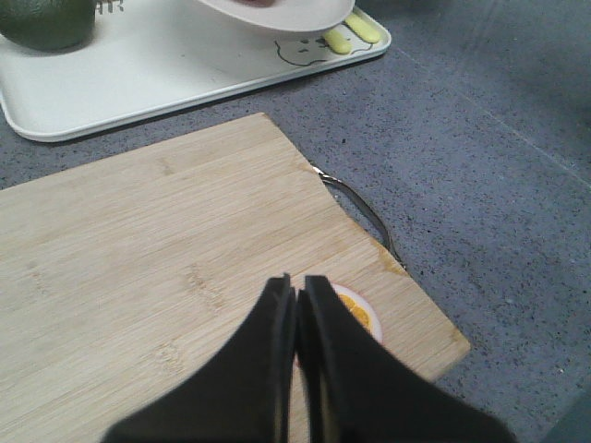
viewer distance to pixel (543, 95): 47.2 cm.
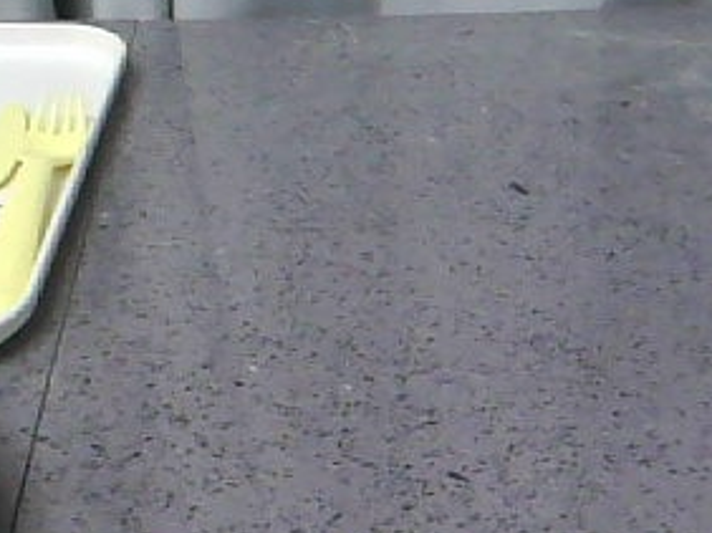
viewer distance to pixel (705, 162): 52.1 cm.
